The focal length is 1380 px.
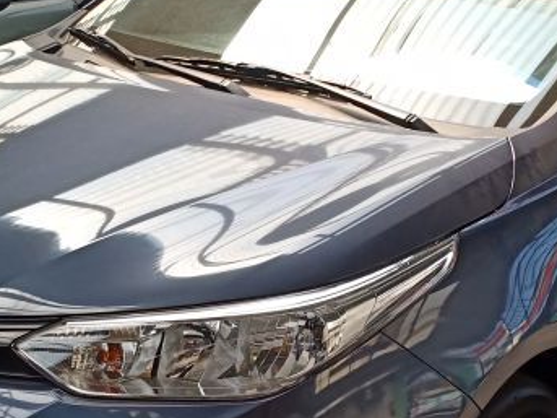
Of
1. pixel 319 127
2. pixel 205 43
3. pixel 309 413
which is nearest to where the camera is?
pixel 309 413

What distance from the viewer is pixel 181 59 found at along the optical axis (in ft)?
9.87

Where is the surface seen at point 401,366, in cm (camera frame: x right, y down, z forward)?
(19, 24, 209)

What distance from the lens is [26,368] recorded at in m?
2.02

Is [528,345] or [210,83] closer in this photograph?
[528,345]

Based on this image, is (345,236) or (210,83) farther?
(210,83)

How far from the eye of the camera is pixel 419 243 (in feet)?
7.26

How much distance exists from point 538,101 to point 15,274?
3.53ft

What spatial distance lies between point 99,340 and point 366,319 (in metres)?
0.40

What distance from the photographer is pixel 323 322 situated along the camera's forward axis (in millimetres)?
2047

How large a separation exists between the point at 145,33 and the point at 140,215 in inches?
41.6

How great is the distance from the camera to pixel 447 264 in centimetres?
223

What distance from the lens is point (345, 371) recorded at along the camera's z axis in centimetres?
203

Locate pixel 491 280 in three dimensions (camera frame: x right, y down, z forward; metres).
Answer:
(0.35, 0.12, 2.28)

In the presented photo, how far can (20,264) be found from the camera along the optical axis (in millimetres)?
2125

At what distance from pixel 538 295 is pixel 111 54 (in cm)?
123

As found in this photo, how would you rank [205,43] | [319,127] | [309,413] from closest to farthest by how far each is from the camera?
[309,413], [319,127], [205,43]

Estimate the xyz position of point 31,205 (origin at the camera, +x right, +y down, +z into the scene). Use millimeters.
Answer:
(-406, -5, 2287)

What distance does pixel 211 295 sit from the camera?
6.71 ft

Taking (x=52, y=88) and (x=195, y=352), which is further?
(x=52, y=88)

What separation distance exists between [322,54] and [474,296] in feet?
2.67

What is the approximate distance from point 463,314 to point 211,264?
16.5 inches

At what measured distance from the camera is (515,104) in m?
2.62
